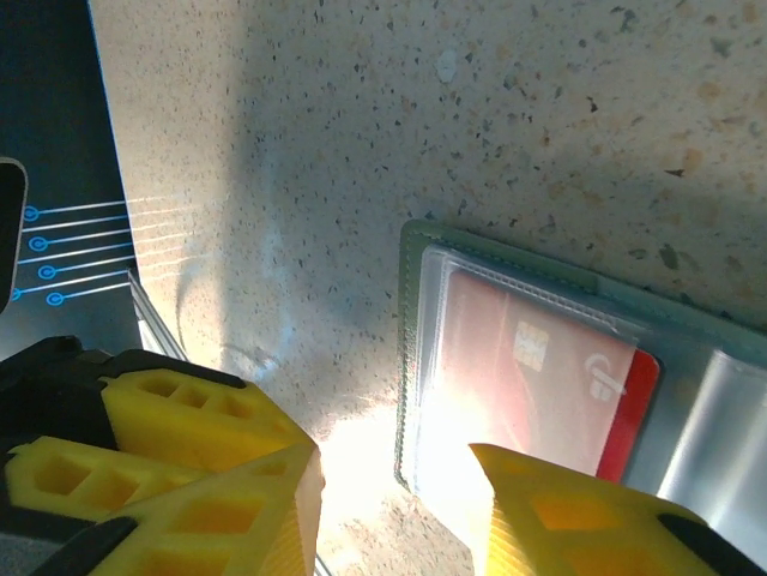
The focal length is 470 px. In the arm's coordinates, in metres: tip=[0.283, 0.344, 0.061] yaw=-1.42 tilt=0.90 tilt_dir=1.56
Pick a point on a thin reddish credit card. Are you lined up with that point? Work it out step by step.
Thin reddish credit card: at (533, 383)
Where the gripper would land if lowered vertically: (520, 396)
Offset right in the image ≈ 0.004 m
Offset up in the image ≈ 0.005 m
Image right, in the arm's axes = (cos(yaw), sin(yaw)) = (cos(-1.42), sin(-1.42)) = (0.150, -0.989)
Image up, in the arm's axes = (-sin(yaw), cos(yaw)) = (0.989, 0.150)
Move = offset right × image right + offset up × image up = 0.004 × (0.150, -0.989) + 0.005 × (0.989, 0.150) = (0.006, -0.003) m
Goal = tip + move = (0.283, 0.344) + (0.006, -0.003) = (0.289, 0.341) m
Length of the move = √(0.006² + (-0.003)²) = 0.007 m
Lined up (within 0.02 m)? 0.007 < 0.02, so yes
